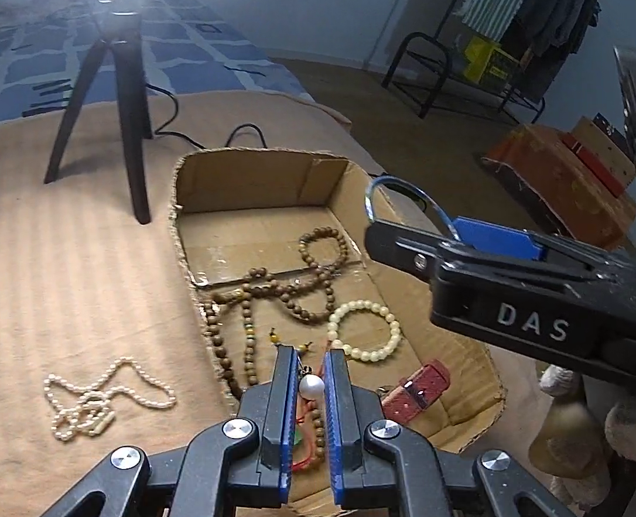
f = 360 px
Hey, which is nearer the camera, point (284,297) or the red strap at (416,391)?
red strap at (416,391)

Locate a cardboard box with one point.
(249,179)

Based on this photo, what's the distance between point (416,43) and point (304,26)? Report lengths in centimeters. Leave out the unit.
64.3

